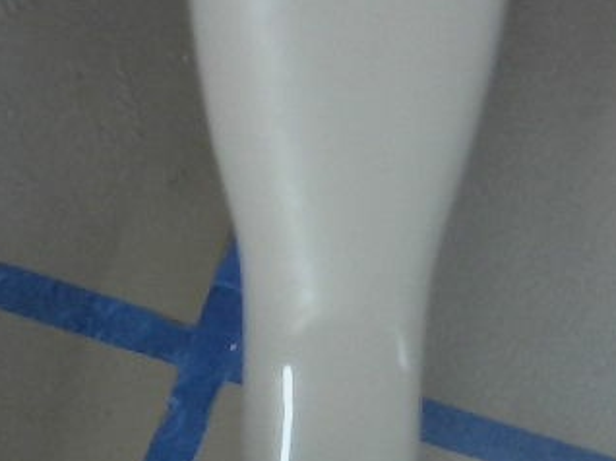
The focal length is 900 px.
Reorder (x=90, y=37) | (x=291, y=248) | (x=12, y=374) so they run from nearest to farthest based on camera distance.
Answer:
(x=291, y=248) < (x=90, y=37) < (x=12, y=374)

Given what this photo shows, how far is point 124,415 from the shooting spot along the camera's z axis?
0.18 metres

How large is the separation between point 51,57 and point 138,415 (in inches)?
2.92

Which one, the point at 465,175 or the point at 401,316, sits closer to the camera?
the point at 401,316

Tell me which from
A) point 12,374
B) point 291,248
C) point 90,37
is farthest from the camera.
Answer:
point 12,374

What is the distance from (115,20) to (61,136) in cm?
2.3

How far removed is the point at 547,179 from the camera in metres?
0.17

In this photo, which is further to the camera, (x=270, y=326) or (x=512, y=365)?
(x=512, y=365)

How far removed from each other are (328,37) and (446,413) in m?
0.10

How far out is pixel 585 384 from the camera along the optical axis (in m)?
0.19

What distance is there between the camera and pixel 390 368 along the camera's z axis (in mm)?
111

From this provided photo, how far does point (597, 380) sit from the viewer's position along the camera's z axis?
0.19 m

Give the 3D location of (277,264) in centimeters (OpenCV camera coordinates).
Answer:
(-0.4, 0.4, 11.1)

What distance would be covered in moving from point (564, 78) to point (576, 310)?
0.153 ft

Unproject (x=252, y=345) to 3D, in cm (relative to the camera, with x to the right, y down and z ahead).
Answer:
(-0.7, 1.5, 11.3)

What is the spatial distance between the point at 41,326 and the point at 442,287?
0.259ft

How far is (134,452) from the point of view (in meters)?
0.18

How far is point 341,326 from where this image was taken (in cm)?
11.0

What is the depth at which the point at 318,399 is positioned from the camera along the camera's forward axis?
10.9 centimetres

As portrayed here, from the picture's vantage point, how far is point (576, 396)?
0.19 metres

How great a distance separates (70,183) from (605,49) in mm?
98

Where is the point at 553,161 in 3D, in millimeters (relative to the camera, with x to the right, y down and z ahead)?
(45, -12, 168)
